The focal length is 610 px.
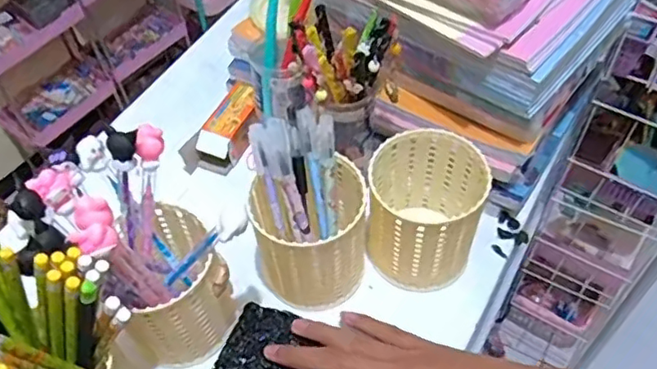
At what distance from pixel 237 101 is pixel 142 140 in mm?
196

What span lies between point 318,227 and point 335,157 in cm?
5.5

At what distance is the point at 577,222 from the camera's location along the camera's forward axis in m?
1.318

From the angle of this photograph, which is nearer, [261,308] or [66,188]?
[66,188]

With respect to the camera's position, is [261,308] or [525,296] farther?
[525,296]

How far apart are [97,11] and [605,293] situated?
150.5cm

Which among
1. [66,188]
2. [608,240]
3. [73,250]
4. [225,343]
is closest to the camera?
[73,250]

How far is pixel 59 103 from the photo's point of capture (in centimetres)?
166.0

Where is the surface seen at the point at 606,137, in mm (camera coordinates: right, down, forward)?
(475, -79, 1054)

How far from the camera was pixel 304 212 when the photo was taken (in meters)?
0.439

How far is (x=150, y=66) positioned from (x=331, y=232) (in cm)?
175.2

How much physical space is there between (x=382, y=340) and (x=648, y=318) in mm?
1673

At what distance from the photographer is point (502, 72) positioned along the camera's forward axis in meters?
0.438

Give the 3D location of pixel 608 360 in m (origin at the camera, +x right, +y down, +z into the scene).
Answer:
(0.910, 0.574, 1.972)

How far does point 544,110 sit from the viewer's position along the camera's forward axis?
471 millimetres

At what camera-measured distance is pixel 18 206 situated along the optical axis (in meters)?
0.336

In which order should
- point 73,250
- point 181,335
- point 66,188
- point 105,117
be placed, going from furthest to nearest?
point 105,117 → point 181,335 → point 66,188 → point 73,250

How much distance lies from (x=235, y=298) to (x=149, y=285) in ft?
0.376

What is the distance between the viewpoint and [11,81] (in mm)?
1465

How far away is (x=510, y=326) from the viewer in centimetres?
159.0

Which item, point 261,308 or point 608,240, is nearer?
point 261,308

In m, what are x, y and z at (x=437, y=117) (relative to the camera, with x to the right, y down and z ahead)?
(0.091, -0.055, 0.511)

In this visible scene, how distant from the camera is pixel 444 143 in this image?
46.1 cm
